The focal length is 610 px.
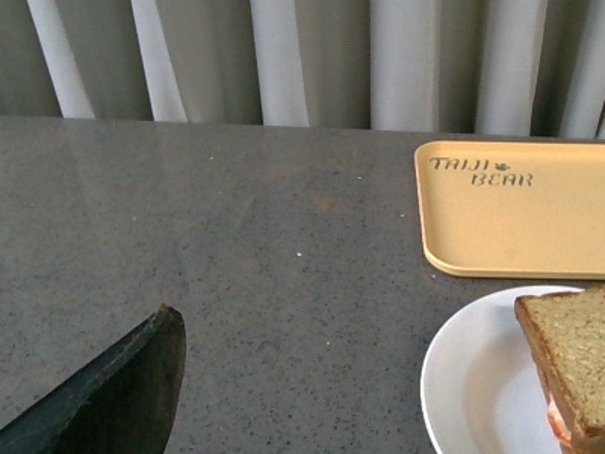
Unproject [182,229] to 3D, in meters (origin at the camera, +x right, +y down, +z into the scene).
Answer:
(-0.109, 0.002, 0.569)

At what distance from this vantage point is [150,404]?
0.091 m

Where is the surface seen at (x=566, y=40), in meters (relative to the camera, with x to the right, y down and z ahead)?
(0.295, -0.209, 0.639)

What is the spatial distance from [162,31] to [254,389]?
41.3 centimetres

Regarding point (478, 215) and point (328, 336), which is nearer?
point (328, 336)

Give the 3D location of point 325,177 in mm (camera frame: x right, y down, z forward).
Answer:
(25, -52, 635)

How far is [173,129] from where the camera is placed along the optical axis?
752mm

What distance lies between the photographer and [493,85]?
65.6cm

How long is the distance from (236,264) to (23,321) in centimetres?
16.4

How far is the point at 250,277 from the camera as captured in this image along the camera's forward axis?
0.503 meters

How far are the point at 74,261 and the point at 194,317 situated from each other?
0.454 ft

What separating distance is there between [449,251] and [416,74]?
238mm

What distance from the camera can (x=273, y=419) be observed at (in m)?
0.382

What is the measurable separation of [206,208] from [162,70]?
19.2cm

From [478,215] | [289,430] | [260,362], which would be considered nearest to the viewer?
[289,430]

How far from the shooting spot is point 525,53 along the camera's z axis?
618 mm

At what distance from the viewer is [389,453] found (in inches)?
14.07

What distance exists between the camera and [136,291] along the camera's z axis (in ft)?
1.636

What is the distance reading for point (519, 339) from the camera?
1.320 feet

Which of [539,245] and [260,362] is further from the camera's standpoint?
[539,245]

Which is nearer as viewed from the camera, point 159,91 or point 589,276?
point 589,276

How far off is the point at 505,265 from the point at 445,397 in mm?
172

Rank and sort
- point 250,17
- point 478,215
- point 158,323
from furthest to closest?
point 250,17, point 478,215, point 158,323
